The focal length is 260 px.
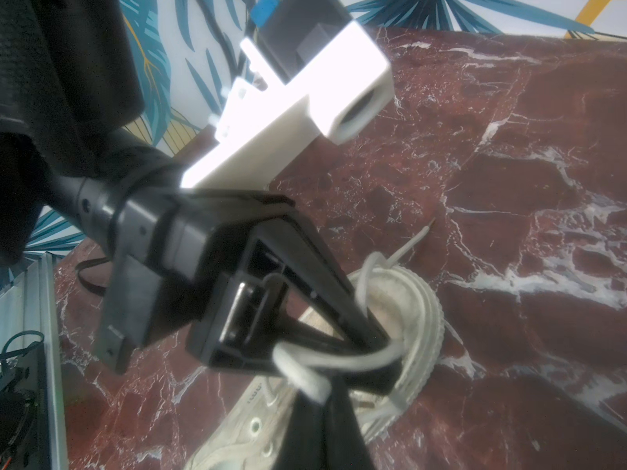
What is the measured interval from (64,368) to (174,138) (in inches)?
16.53

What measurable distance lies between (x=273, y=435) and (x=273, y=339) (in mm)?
71

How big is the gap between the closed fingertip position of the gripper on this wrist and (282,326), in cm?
4.2

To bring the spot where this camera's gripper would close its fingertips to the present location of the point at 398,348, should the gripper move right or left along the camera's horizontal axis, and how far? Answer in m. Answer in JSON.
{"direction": "right", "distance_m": 0.032}

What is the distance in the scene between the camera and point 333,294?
0.105 m

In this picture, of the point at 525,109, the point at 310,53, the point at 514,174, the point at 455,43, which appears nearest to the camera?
the point at 310,53

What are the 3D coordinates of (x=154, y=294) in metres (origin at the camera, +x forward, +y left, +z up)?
(0.085, 0.050, -0.017)

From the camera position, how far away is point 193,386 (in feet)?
0.891

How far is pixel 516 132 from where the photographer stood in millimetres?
273

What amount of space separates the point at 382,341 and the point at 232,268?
0.217 feet

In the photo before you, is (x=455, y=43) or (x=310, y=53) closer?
(x=310, y=53)

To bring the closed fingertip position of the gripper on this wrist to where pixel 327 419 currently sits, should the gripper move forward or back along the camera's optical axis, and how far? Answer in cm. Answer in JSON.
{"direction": "back", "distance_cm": 2.4}

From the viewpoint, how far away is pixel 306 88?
0.091m

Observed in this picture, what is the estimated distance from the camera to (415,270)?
9.60 inches

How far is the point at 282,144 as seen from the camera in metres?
0.110

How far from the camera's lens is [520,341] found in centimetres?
19.1

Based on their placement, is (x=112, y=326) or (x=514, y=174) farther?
(x=514, y=174)

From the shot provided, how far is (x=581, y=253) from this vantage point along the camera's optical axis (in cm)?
20.2

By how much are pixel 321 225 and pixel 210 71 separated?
0.457 metres

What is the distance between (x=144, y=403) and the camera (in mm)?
284

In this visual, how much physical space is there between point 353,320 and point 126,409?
1.037 feet

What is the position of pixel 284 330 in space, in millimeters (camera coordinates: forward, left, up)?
(131, 14, -44)

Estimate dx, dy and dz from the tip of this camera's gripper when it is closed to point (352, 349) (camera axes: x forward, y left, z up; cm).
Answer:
(2.1, -1.5, 0.2)

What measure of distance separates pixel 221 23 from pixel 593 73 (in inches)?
23.50

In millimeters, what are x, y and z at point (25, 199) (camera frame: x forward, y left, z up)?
(140, 149, 17)

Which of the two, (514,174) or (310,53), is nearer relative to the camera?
(310,53)

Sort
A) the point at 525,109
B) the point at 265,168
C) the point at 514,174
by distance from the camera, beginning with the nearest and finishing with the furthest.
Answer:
1. the point at 265,168
2. the point at 514,174
3. the point at 525,109
